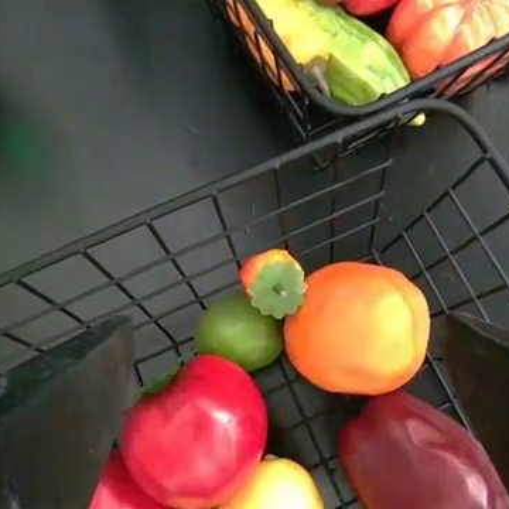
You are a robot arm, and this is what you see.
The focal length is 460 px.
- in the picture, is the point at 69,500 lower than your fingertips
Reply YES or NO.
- YES
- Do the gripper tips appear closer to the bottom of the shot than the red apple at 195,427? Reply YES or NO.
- NO
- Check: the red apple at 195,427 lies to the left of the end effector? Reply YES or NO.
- YES
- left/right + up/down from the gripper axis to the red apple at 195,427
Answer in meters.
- left 0.036 m, down 0.086 m
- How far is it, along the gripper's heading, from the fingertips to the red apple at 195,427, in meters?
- about 0.067 m
